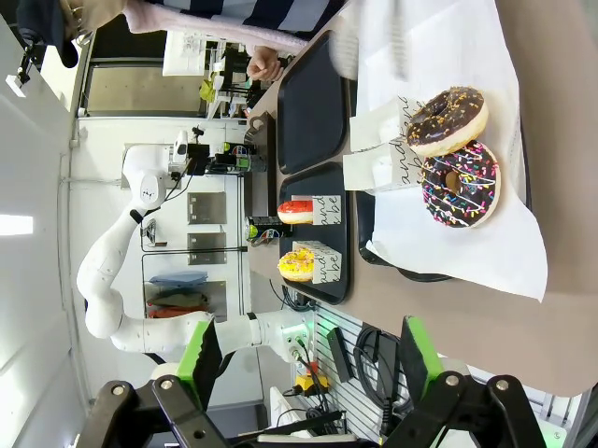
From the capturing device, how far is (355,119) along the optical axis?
0.445 m

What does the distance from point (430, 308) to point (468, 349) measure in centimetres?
7.8

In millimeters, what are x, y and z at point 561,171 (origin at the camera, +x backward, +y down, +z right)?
(-238, -54, 237)

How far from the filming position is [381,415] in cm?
71.2

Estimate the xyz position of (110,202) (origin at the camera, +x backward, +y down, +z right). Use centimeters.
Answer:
(-289.0, -27.5, -180.9)

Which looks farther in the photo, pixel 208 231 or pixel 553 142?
pixel 208 231

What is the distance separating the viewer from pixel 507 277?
277 millimetres

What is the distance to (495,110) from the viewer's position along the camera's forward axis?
287mm

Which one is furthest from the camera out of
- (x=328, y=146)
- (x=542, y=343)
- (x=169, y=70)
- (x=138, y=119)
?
(x=138, y=119)

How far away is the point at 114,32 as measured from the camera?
272.9 centimetres

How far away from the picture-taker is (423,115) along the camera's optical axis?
32.4 cm

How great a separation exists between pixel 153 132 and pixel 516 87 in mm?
3283

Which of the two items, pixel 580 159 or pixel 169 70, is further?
pixel 169 70

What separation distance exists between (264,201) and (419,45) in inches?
27.81

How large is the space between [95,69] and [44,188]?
1.363 metres

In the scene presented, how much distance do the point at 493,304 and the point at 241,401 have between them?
131.44 inches

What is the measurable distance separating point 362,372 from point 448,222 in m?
0.577

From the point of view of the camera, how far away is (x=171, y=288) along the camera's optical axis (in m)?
3.037

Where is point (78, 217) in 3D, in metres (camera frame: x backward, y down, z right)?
(-2.789, -0.133, -2.132)

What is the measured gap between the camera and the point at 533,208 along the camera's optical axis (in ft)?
0.890

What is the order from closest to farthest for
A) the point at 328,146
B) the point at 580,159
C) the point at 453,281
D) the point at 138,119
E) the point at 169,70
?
the point at 580,159, the point at 453,281, the point at 328,146, the point at 169,70, the point at 138,119

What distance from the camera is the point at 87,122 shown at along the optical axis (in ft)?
8.980

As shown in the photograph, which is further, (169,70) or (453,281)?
(169,70)
